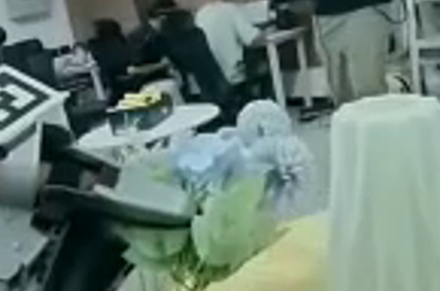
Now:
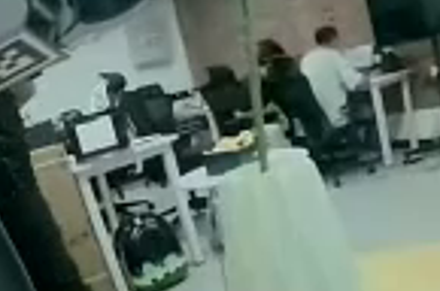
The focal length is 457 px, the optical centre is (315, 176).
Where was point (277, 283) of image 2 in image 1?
[422, 237]
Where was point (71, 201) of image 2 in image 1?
out of view
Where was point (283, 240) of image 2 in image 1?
[431, 190]
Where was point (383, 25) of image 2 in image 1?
out of view
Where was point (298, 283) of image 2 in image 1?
out of view
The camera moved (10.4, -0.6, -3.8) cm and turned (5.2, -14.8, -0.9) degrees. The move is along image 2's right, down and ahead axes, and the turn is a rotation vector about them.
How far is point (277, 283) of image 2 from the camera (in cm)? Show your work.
Match in image 1: (422, 237)
Lens distortion: small
With the camera's turn undone = (422, 237) rotated by (-5.2, 14.8, 0.9) degrees = (560, 292)
Parallax in x = 560 - 277 = 283 px
Pixels from centre = 560 - 315 = 245 px
Depth = (focal length * move right - pixels from centre * move ahead) / parallax = (457 * 10.4 - 245 * (-3.8)) / 283 = (4752.8 - (-931)) / 283 = 5683.8 / 283 = 20.1 cm
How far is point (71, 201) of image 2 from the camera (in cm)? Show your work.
Match in image 1: out of view, so can't triangulate
Estimated depth: about 205.2 cm
